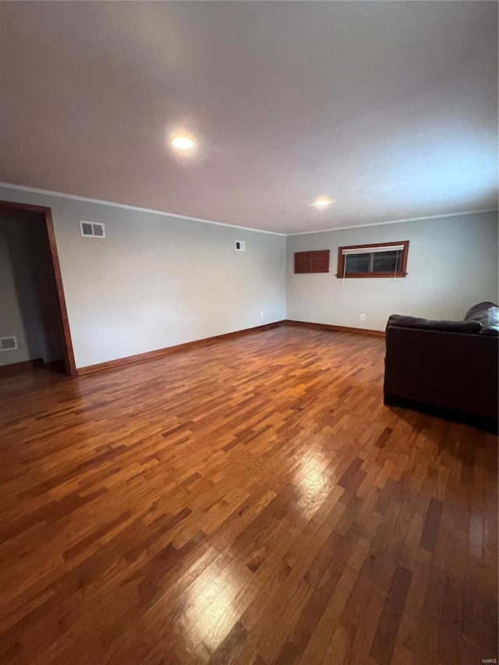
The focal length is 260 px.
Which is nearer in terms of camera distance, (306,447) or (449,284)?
(306,447)

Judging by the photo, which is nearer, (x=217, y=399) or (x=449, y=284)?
(x=217, y=399)

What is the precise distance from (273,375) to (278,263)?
3.94 meters

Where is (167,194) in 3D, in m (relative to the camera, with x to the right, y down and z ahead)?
(-1.03, -1.74, 3.24)

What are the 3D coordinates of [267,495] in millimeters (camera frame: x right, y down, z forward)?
(113, 1003, 1584)

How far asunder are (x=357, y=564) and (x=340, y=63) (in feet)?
7.82

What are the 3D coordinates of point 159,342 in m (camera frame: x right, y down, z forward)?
(-1.56, 0.18, 4.45)

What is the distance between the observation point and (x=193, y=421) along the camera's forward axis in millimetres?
2412

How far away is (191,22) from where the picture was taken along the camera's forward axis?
1030 mm

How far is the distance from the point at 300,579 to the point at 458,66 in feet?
8.43

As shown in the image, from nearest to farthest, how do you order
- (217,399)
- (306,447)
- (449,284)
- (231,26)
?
(231,26) → (306,447) → (217,399) → (449,284)

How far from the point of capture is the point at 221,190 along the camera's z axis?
10.2 ft

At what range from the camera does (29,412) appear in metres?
2.65

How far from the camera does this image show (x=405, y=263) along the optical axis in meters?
5.05

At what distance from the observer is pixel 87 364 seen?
3.66 m

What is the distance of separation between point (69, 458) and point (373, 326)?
5559 millimetres

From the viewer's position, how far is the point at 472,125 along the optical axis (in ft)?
5.99

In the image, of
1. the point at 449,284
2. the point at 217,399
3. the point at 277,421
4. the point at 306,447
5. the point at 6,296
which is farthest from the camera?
the point at 449,284

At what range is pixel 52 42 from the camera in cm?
111

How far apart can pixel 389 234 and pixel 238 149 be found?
4285 millimetres

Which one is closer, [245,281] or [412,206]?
[412,206]

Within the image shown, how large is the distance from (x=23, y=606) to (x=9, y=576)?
0.20m

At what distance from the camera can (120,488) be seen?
166cm
